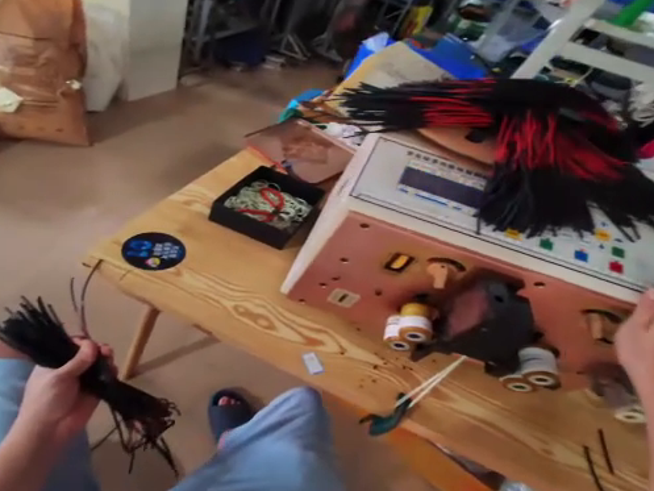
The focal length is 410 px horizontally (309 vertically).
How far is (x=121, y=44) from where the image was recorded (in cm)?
189.9

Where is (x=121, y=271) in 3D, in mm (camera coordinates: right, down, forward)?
(-304, 51, 584)

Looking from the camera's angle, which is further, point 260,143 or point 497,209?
point 260,143

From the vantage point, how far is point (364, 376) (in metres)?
0.608

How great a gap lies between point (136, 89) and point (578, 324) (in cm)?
257.1

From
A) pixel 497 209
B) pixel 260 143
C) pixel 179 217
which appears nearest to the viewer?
pixel 497 209

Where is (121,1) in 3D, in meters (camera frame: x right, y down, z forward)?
(-0.950, -1.500, 1.679)

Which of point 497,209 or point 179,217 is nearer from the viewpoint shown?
point 497,209

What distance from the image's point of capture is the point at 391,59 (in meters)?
1.071

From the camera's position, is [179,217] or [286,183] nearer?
[179,217]

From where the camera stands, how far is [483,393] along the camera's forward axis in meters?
0.689

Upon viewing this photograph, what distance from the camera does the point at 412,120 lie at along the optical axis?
1.708 ft

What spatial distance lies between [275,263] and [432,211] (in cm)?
31.8

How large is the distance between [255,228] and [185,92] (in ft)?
7.674

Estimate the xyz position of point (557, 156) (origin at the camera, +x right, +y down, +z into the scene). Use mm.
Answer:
(258, -136, 493)

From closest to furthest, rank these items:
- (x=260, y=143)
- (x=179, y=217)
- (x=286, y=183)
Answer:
(x=179, y=217)
(x=286, y=183)
(x=260, y=143)

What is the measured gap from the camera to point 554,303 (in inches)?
19.82

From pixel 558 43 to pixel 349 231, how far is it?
24.52 inches

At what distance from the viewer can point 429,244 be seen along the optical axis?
46.6cm

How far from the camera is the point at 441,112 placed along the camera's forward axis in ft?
1.725

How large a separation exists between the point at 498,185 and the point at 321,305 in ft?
1.054

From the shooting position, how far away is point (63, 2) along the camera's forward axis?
1.375 metres

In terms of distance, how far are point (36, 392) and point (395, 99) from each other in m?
0.612
